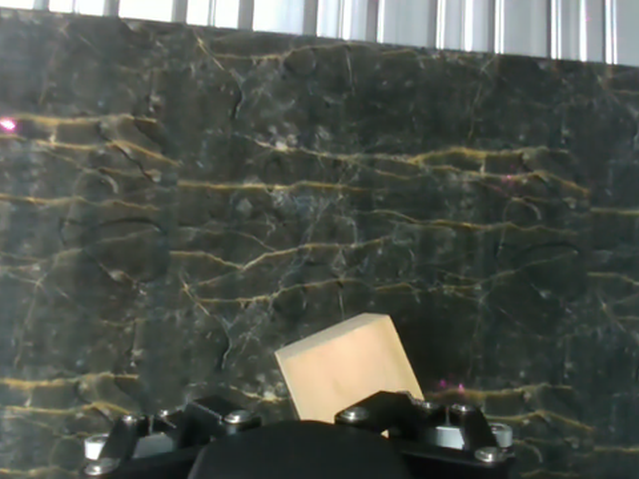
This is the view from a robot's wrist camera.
What is the distance between the camera and the spot at (152, 56) in cm? Answer: ~36.0 cm.
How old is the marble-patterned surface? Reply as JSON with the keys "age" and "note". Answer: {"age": null, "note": "The photo doesn't show how old the surface is."}
I'd like the distance from the camera to the block located at (344, 366). In cm, please. Answer: ~29.8 cm.
Can you tell me whether the spot at (385, 362) or the spot at (184, 174) is closer to the camera? Answer: The spot at (385, 362).
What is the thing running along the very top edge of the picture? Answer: It is a strip of ridged, silvery-white material that looks like corrugated sheeting.
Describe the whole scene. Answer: A robot's black gripper reaches in from the bottom edge, close to a pale wooden block. The block rests on a dark, marble-patterned surface with gold and whitish veins. A strip of ridged, silvery material runs along the top.
